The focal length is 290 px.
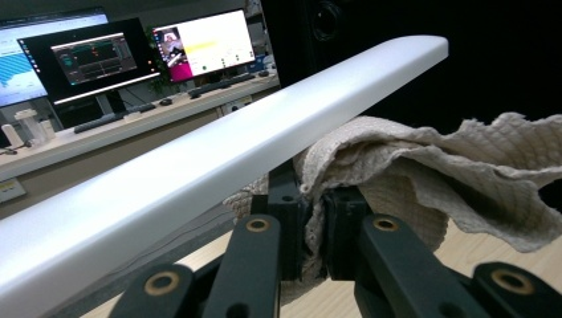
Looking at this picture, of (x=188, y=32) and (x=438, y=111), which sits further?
(x=188, y=32)

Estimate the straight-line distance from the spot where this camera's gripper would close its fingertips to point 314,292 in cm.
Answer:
33.7

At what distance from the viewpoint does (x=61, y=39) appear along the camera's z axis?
5.023ft

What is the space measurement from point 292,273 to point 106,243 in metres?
0.048

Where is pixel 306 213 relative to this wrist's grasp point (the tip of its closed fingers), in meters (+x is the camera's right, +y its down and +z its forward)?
(-0.002, 0.009, -0.028)

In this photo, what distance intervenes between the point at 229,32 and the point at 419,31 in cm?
124.7

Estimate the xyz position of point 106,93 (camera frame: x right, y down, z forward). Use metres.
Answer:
(-1.058, -0.401, 1.738)

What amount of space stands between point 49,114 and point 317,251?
4.695m

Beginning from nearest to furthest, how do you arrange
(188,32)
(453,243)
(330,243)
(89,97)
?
(330,243) < (453,243) < (89,97) < (188,32)

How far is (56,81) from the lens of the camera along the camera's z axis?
156.4 cm

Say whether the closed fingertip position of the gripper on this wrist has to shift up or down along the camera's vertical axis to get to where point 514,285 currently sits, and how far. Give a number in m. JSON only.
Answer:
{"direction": "down", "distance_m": 0.017}

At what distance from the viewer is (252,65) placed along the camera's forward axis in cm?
206.6

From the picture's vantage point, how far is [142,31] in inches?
68.34

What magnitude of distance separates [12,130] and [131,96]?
816 mm

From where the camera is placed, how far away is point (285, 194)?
81 millimetres

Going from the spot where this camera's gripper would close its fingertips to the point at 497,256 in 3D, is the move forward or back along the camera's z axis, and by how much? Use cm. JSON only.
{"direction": "forward", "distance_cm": 26.8}

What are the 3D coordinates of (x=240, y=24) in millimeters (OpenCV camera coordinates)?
(-267, -899, 1911)

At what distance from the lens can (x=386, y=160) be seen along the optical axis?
8.7 cm

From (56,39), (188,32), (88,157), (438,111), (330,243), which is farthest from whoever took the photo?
(188,32)

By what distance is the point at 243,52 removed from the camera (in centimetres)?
196.9

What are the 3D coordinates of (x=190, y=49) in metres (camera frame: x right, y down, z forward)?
(-0.583, -0.707, 1.848)

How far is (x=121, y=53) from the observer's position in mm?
1701

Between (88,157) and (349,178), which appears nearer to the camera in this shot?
(349,178)

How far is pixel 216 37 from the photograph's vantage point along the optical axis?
1.882 m

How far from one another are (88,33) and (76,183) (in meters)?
0.850

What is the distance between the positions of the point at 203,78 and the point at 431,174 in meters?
2.044

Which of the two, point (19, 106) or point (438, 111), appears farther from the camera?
point (19, 106)
